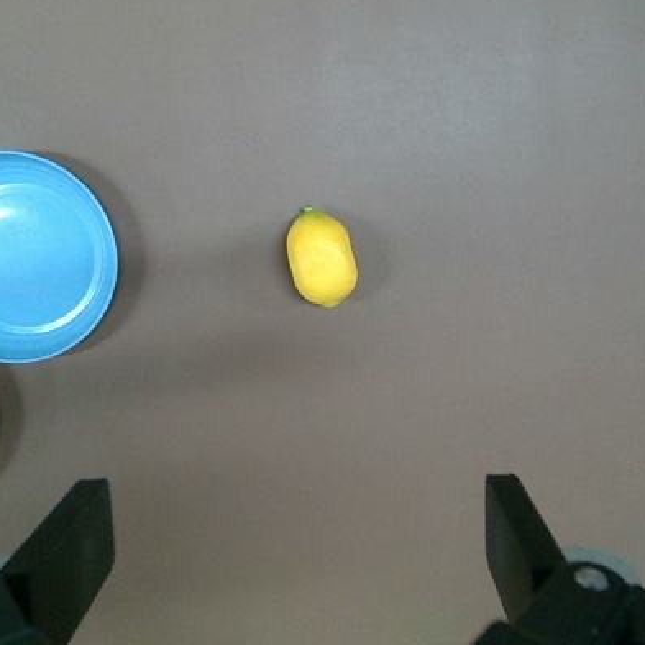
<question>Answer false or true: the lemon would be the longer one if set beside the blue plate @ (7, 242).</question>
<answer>False</answer>
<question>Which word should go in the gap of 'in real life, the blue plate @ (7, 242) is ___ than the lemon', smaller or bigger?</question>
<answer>Bigger</answer>
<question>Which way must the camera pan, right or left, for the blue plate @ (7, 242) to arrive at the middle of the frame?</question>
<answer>Left</answer>
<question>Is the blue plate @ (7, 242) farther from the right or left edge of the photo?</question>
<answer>Right</answer>
